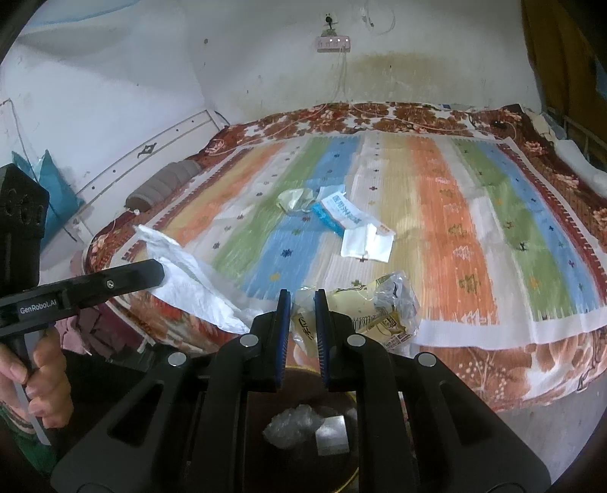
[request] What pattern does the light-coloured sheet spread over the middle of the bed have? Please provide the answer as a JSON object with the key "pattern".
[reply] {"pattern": "multicoloured stripes"}
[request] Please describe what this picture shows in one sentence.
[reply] A black gripper is positioned above an open container holding discarded items, in front of a bed with a striped sheet on which wrappers and other litter are lying, while a hand holds another black gripper at the left.
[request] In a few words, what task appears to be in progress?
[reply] Clearing litter into a bin
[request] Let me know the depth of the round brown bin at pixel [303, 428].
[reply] 357 millimetres
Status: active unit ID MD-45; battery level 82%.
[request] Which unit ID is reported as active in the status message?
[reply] The active unit ID is MD-45.
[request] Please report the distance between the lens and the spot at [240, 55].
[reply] 1080 millimetres
